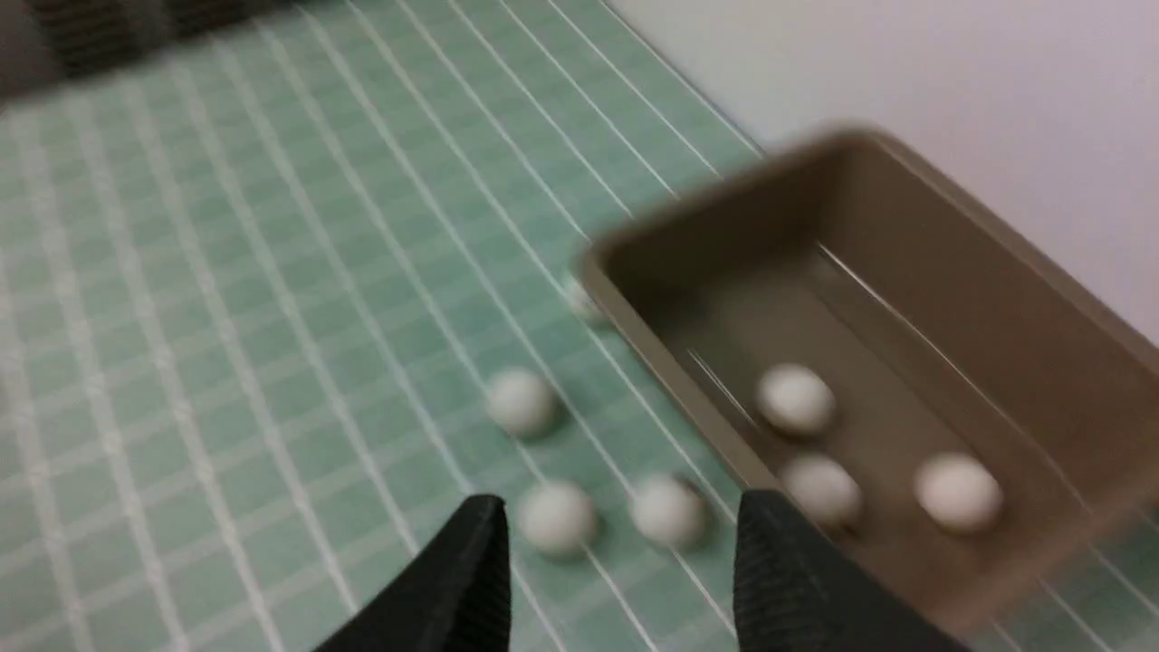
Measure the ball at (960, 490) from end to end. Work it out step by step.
Physical size ≈ 4.0 cm
Endpoints: (932, 519), (984, 467)
Size in pixels = √((984 - 932)² + (519 - 467)²) = 74 px
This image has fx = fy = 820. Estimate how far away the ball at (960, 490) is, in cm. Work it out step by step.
Distance from the camera = focal length × physical size / size in pixels = 820 × 4.0 / 74 = 44.3 cm
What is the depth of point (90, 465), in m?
0.453
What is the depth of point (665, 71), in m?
0.655
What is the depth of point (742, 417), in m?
0.490
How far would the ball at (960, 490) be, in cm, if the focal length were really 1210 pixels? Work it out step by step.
Distance from the camera = focal length × physical size / size in pixels = 1210 × 4.0 / 74 = 65.4 cm
